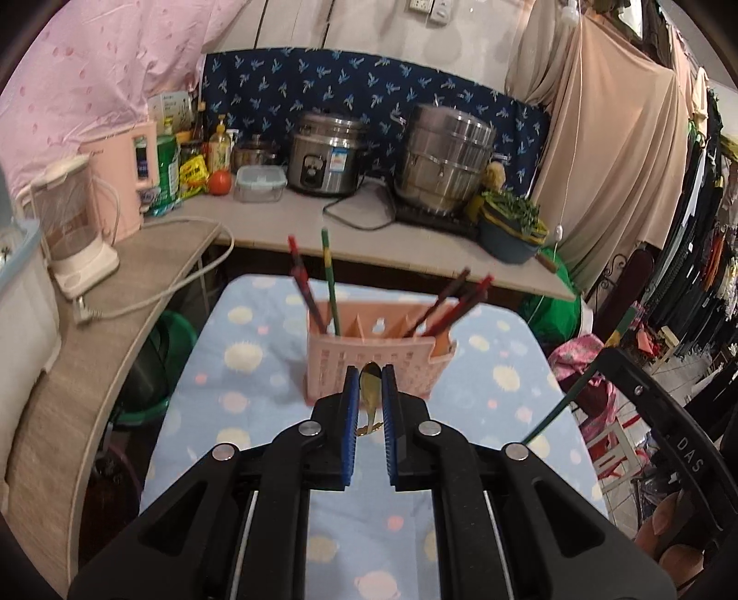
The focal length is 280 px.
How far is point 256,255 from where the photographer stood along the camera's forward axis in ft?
2.337

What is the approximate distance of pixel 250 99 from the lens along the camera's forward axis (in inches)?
33.25

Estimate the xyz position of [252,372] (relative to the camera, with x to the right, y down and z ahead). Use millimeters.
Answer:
(-174, 109, 387)

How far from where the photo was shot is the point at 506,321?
0.621 metres

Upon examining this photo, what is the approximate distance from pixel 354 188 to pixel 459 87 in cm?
60.8

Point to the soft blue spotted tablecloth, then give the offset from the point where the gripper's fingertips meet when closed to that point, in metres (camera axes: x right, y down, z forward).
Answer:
(258, 383), offset (-0.160, 0.087, 0.245)

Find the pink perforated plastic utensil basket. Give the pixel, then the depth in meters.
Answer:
(332, 360), 0.304 meters

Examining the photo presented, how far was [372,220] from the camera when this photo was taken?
2.621 feet

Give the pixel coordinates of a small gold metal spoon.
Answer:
(369,386)

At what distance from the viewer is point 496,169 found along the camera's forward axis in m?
0.853

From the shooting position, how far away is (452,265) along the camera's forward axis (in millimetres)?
707

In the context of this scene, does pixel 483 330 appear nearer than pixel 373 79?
Yes

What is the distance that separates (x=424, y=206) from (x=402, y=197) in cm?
7.9

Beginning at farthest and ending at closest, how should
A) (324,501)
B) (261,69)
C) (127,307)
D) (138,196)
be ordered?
(261,69) > (138,196) > (127,307) > (324,501)

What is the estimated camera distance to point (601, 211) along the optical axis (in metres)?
0.959

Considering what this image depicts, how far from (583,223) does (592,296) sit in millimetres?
390

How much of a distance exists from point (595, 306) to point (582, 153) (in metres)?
0.785

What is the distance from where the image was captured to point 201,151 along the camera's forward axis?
2.424ft

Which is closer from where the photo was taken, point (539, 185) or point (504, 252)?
point (504, 252)

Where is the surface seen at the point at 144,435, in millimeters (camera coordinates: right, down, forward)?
(-474, 287, 401)
